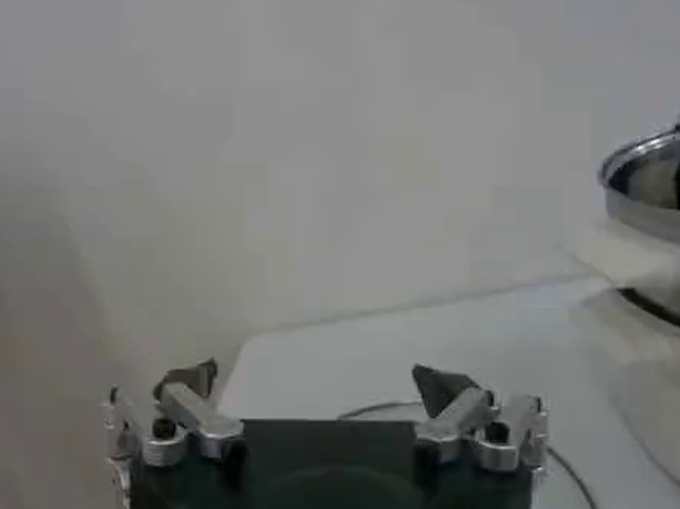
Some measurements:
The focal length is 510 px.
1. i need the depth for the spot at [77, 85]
656 mm
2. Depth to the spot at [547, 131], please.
638 mm
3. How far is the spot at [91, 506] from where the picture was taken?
949 mm
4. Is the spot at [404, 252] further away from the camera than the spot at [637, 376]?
yes
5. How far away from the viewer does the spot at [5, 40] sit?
642 mm
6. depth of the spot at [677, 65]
607 mm
